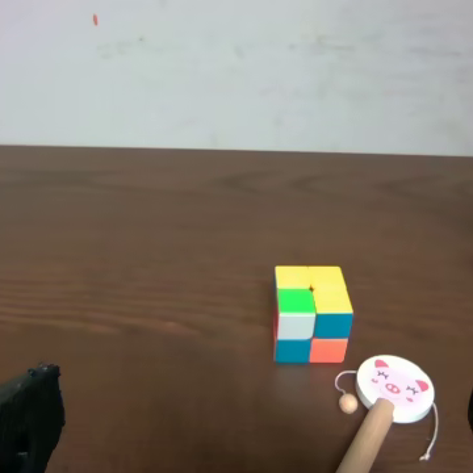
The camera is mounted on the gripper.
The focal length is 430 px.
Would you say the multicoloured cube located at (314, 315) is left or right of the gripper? right
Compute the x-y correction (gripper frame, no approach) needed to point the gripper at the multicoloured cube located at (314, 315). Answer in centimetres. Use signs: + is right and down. (3.5, 9.7)
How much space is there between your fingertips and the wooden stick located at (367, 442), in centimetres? 18.2
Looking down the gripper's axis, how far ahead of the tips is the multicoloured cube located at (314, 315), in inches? 6.2
